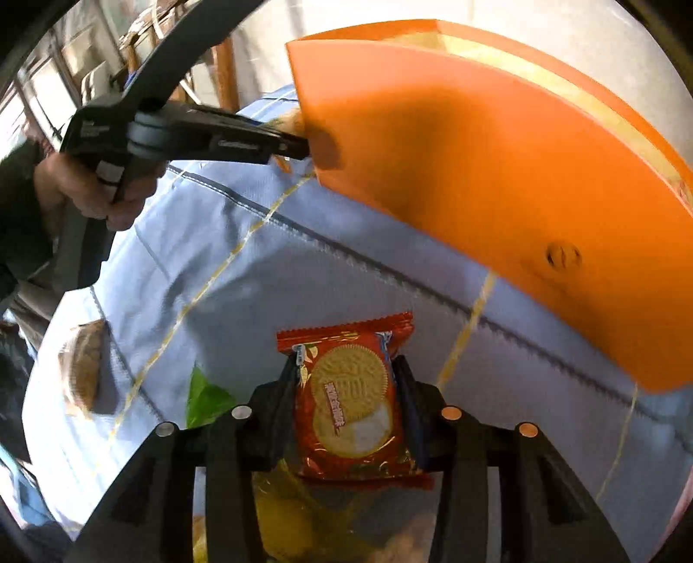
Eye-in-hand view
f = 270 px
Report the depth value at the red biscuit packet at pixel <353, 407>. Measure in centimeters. 9.4 centimetres
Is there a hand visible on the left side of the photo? Yes, there is.
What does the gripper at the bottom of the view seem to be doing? It seems to be picking up a small packaged snack from the table.
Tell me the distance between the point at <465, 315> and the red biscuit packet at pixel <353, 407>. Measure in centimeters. 10.5 centimetres
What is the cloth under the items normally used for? It is normally used to cover and protect a table or other surface.
